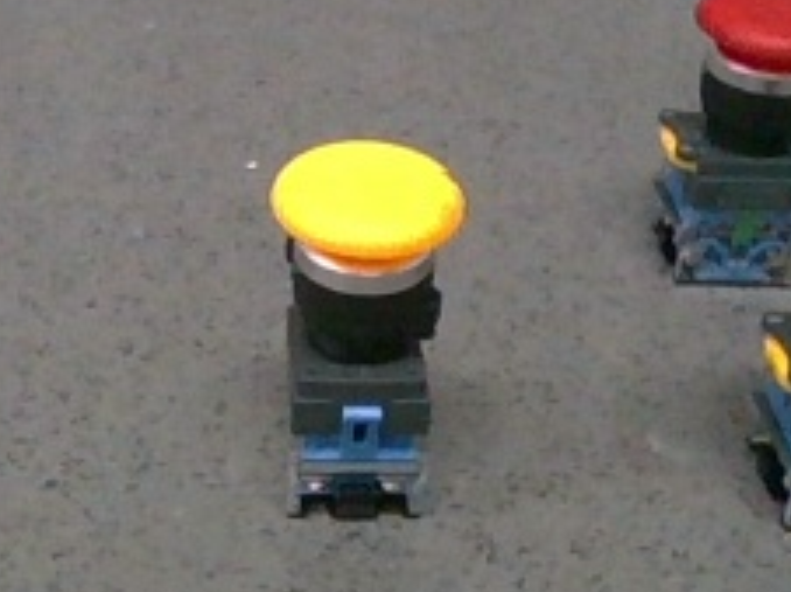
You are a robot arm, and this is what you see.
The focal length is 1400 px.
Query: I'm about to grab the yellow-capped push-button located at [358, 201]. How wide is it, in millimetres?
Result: ~37mm
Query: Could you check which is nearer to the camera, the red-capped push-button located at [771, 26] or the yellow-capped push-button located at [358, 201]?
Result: the yellow-capped push-button
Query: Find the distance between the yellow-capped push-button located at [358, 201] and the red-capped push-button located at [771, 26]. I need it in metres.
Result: ~0.136m
